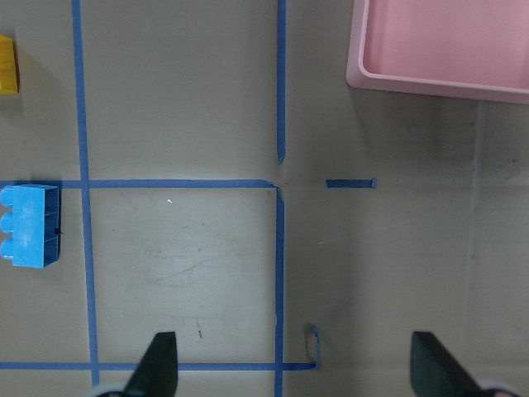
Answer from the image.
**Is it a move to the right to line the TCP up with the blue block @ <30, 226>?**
No

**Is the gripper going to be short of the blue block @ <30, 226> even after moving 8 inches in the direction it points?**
Yes

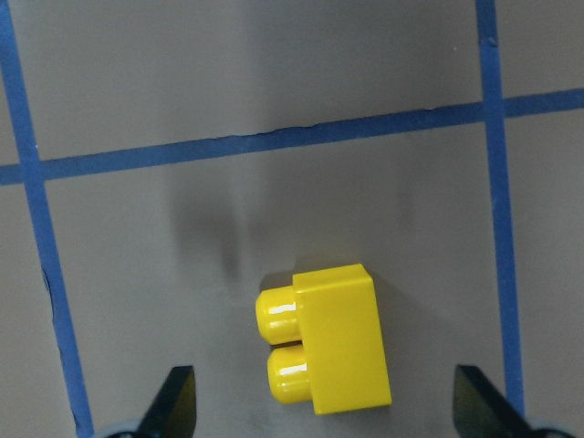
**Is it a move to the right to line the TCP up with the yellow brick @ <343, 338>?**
Yes

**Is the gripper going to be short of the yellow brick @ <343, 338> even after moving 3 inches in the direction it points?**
No

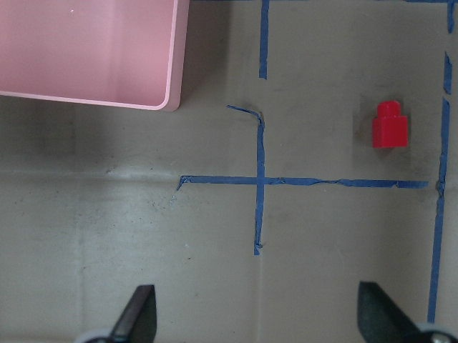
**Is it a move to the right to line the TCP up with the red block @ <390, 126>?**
Yes

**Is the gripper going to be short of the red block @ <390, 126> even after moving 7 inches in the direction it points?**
Yes

